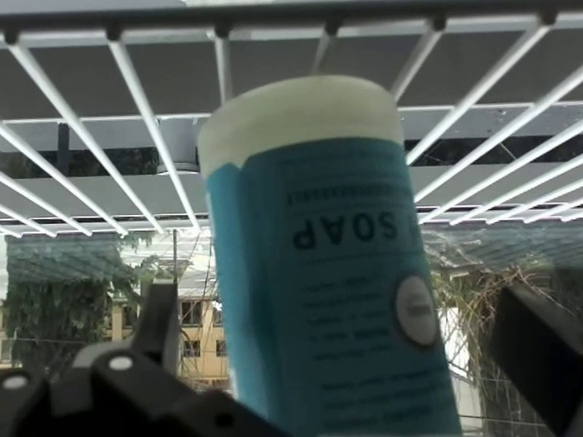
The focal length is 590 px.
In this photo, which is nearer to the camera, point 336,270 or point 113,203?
point 336,270

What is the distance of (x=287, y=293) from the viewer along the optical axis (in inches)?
5.97

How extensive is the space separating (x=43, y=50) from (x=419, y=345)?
12.1 cm

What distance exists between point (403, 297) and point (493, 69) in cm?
7.0

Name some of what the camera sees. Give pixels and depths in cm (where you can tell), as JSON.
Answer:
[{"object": "bottle", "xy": [338, 272], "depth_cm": 15.1}, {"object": "white wire shelf", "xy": [63, 107]}]

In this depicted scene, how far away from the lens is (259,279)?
156mm

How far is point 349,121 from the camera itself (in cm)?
16.2

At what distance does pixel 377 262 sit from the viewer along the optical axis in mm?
153

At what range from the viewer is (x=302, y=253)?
0.152 m

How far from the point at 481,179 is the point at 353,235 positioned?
184 mm

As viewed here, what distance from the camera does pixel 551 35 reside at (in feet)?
0.529

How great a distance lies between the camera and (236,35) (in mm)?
145

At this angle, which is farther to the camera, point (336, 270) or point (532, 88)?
point (532, 88)

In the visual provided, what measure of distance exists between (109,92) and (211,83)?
3.0 cm

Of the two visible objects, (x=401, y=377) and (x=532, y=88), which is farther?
(x=532, y=88)

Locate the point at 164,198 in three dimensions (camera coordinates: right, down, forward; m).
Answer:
(-0.071, -0.011, 0.325)

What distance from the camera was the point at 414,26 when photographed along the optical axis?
0.147 meters

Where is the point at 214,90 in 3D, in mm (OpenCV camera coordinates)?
(-23, -38, 174)
